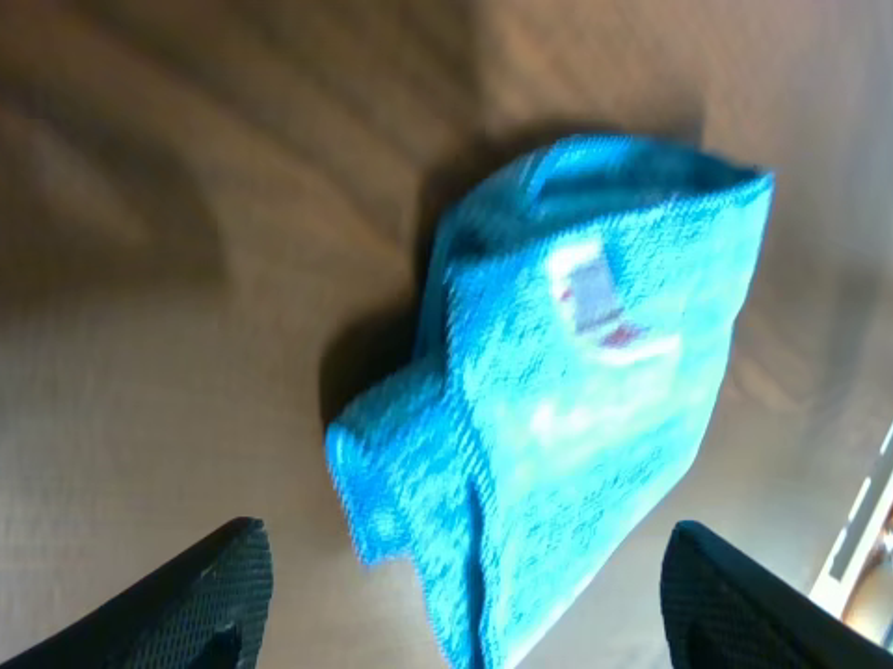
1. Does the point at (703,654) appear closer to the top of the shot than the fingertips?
No.
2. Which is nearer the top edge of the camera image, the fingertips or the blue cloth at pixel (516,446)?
The blue cloth at pixel (516,446) is closer to the top edge than the fingertips.
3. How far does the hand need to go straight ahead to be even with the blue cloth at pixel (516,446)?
Something like 5.8cm.
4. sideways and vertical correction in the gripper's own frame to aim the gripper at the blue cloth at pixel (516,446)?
Aligning the claw with the blue cloth at pixel (516,446) in the end effector's frame takes 1.6cm right and 2.4cm down.
